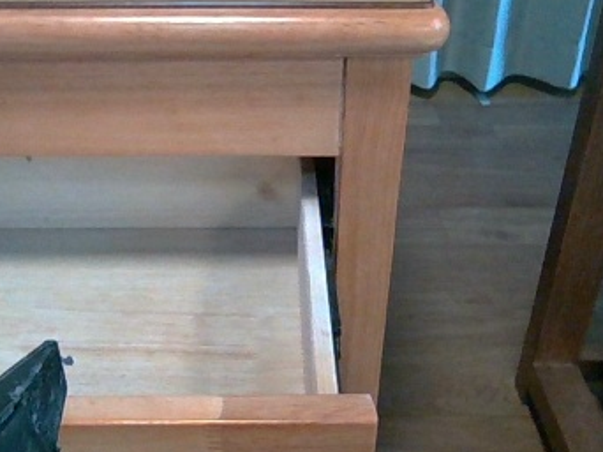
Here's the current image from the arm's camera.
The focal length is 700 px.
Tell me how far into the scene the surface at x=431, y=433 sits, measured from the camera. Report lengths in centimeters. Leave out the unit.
76.4
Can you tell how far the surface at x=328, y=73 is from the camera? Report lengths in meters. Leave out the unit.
0.387
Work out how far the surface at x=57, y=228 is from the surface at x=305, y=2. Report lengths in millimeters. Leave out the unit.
278
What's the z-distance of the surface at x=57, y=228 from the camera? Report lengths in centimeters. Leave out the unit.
53.4
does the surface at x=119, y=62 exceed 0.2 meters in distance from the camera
Yep
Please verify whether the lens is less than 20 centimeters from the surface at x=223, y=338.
Nope
